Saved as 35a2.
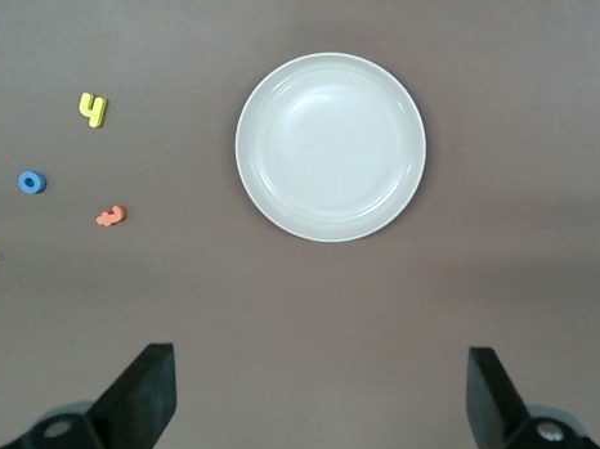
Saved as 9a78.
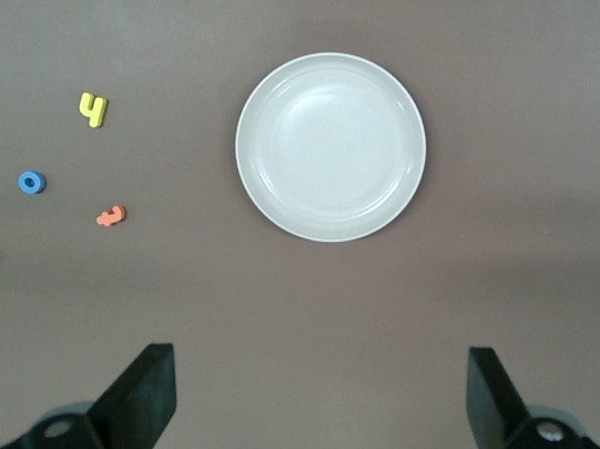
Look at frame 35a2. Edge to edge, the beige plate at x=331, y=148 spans 0.200 metres.
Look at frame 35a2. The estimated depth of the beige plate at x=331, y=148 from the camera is 0.539 metres.
